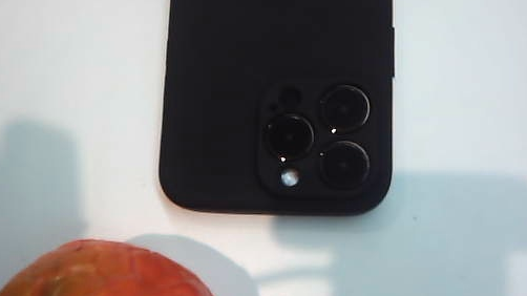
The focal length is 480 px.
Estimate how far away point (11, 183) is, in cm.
19.2
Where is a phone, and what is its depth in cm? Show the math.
Location: (279, 79)
Opposite edges: (166, 73), (391, 78)
Size in the image = sqrt((391 - 166)**2 + (78 - 73)**2) = 225 px
True size ~ 7.9 cm
Depth = focal length * true size / size in the image = 480 * 7.9 / 225 = 16.9 cm
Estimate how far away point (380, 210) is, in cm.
16.0
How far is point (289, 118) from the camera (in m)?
0.160
